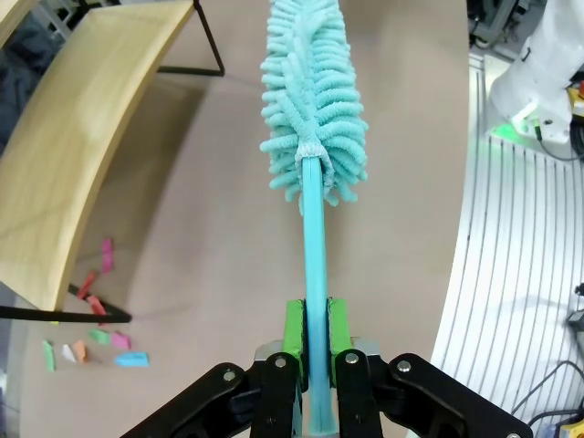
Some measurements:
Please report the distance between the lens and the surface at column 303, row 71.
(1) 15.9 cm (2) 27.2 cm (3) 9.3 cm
1
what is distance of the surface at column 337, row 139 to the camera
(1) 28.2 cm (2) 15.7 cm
2
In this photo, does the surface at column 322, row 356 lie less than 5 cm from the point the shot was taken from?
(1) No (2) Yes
1
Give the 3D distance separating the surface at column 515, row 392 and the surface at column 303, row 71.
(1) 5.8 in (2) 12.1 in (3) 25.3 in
3
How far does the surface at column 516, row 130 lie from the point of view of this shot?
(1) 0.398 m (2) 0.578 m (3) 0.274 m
2
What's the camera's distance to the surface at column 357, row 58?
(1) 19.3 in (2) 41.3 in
1
